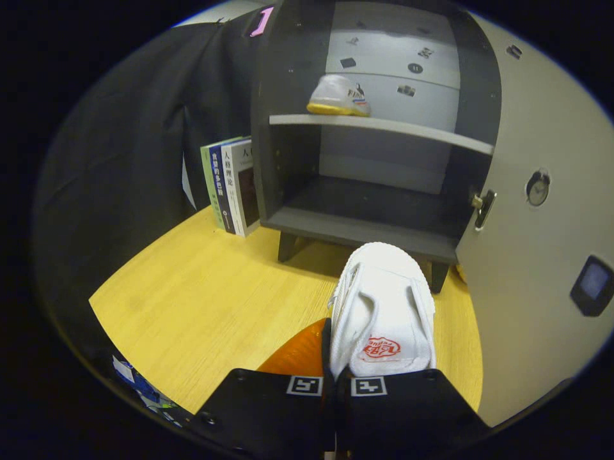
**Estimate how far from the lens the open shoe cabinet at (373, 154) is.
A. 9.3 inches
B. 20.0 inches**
B

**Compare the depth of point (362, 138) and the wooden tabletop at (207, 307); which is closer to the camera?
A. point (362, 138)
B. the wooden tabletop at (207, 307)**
B

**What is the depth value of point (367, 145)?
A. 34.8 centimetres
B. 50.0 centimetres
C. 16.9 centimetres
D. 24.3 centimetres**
B

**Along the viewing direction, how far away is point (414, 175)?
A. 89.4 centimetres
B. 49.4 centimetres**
B

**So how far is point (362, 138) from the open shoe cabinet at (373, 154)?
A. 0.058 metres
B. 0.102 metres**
A

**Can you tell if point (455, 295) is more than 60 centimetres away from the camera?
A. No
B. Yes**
A

